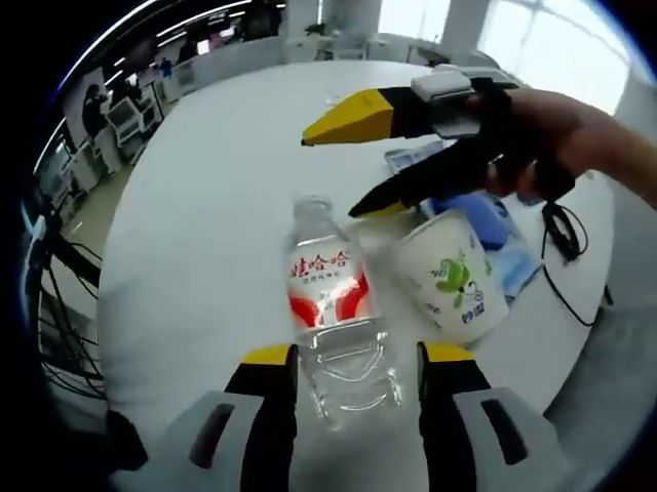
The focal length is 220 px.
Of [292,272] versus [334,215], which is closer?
[292,272]

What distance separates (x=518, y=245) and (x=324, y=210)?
21.7 cm

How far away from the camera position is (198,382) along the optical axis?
11.9cm

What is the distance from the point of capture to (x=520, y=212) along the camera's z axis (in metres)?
0.238

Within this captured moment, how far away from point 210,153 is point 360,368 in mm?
350

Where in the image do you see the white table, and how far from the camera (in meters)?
(205,226), 0.194 meters

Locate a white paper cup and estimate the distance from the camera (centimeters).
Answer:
(457, 277), 11.9 centimeters

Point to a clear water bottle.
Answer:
[331,308]

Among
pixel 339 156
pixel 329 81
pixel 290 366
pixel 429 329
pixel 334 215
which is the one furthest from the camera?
pixel 329 81

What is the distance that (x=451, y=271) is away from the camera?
121 mm

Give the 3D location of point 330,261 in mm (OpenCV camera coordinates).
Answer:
(-11, 5, 120)

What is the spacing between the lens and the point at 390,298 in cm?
16.9

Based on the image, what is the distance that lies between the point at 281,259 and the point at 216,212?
0.104 m

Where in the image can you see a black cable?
(563, 241)

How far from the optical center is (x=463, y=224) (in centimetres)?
13.0

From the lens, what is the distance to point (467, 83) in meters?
0.078

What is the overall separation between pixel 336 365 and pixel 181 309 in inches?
6.09

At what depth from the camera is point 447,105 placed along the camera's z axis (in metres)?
0.084

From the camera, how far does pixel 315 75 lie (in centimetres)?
49.7

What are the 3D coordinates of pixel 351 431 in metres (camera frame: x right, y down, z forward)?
(0.001, 0.126, 0.115)

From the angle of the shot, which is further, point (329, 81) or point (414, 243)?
point (329, 81)
